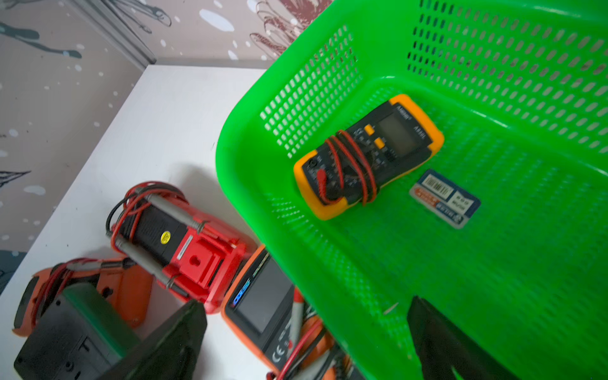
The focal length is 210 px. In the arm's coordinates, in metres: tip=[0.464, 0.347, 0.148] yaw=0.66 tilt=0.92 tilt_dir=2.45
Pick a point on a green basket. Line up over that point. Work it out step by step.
Green basket: pixel (493, 296)
Where the gripper would land: (323, 305)
Gap right in the image ~ 0.125 m
Gap up in the image ~ 0.004 m
Image right, in the arm's axes = (cos(yaw), sin(yaw)) = (cos(0.66), sin(0.66)) = (0.790, 0.613)
Image up, in the arm's axes = (-sin(yaw), cos(yaw)) = (-0.613, 0.790)
Move = gap right * image right + gap up * image up = 0.125 * (0.790, 0.613) + 0.004 * (-0.613, 0.790) = (0.096, 0.080) m
New position = tip + move = (0.464, 0.347) + (0.096, 0.080) = (0.560, 0.427) m
Length of the move = sqrt(0.096**2 + 0.080**2) = 0.125 m
Lined up before the move (within 0.02 m)? 0.125 >= 0.02, so no
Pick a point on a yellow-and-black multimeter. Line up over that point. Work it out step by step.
Yellow-and-black multimeter: pixel (368, 154)
Where the gripper would land: (323, 305)
Gap right in the image ~ 0.038 m
Gap up in the image ~ 0.120 m
Image right, in the arm's axes = (cos(yaw), sin(yaw)) = (cos(0.66), sin(0.66)) = (0.790, 0.613)
Image up, in the arm's axes = (-sin(yaw), cos(yaw)) = (-0.613, 0.790)
Move = gap right * image right + gap up * image up = 0.038 * (0.790, 0.613) + 0.120 * (-0.613, 0.790) = (-0.044, 0.118) m
New position = tip + move = (0.464, 0.347) + (-0.044, 0.118) = (0.420, 0.465) m
Length of the move = sqrt((-0.044)**2 + 0.118**2) = 0.126 m
Lined up before the move (within 0.02 m)? 0.126 >= 0.02, so no
